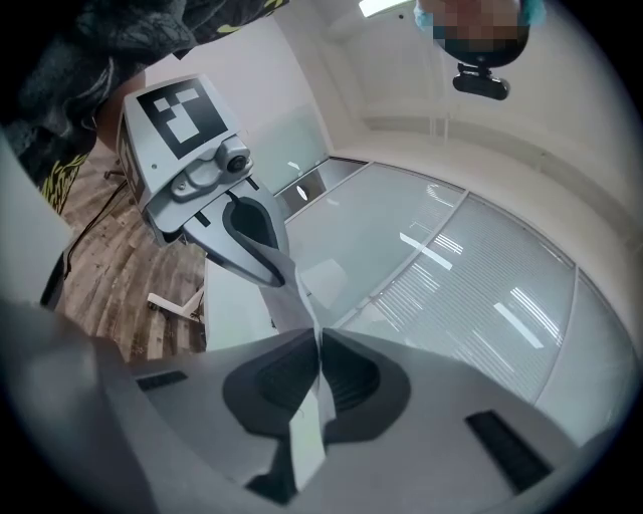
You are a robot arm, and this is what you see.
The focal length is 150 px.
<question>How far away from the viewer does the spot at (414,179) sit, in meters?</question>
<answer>Approximately 1.06 m</answer>
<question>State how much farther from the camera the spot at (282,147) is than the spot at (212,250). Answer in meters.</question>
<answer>Approximately 1.49 m</answer>
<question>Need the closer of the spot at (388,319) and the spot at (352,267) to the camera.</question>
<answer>The spot at (388,319)</answer>
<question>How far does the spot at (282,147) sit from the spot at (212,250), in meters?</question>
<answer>Approximately 2.02 m</answer>
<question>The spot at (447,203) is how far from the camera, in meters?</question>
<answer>Approximately 0.83 m</answer>
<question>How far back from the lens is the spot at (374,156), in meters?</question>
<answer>Approximately 1.44 m</answer>
